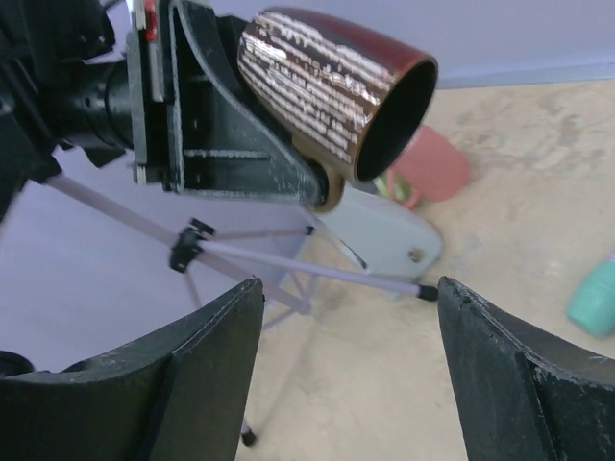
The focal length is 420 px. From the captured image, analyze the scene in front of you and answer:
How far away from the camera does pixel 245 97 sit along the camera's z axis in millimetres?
218

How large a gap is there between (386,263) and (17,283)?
1.852 feet

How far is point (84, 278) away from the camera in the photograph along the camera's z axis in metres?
0.717

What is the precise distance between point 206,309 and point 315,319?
0.581m

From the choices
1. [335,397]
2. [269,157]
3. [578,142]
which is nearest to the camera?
[269,157]

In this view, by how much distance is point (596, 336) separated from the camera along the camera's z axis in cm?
35.1

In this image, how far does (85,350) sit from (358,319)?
1.573 ft

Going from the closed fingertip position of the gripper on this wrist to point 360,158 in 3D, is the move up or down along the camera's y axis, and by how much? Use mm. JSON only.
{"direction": "up", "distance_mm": 63}

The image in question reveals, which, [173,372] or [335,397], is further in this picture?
[335,397]

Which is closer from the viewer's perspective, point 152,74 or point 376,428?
point 152,74

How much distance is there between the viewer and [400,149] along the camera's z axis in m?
0.212

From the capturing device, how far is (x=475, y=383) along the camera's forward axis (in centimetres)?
10.0

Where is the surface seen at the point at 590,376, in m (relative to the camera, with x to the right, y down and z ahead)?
(0.044, 0.022, 0.059)

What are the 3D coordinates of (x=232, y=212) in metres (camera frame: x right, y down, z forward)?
(-0.132, -0.032, 0.764)

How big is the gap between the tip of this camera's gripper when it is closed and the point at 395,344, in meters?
0.410

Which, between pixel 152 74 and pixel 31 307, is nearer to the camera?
pixel 152 74

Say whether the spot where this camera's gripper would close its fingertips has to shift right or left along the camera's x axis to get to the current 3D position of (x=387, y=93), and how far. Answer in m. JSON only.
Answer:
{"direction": "right", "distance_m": 0.018}

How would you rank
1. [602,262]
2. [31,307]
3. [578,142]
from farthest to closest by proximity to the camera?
[31,307] → [578,142] → [602,262]

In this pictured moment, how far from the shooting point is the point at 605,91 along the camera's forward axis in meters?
0.459

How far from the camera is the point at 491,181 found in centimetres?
52.9

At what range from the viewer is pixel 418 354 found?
492mm

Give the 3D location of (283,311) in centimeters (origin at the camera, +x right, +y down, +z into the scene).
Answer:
(-4.0, 14.4, 74.9)

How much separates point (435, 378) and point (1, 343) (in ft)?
2.163

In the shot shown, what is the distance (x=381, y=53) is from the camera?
6.86 inches

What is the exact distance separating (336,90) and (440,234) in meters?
0.418

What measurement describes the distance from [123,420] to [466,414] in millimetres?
86

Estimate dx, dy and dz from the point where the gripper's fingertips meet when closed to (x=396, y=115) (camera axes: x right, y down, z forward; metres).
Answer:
(0.030, -0.085, 0.058)
